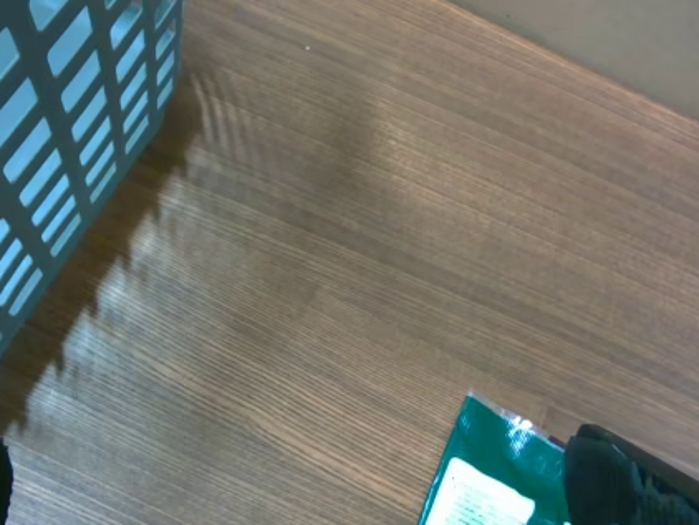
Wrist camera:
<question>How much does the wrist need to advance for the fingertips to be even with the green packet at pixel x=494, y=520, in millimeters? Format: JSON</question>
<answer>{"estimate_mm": 137}</answer>
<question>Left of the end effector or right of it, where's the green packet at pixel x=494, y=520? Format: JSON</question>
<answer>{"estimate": "right"}</answer>
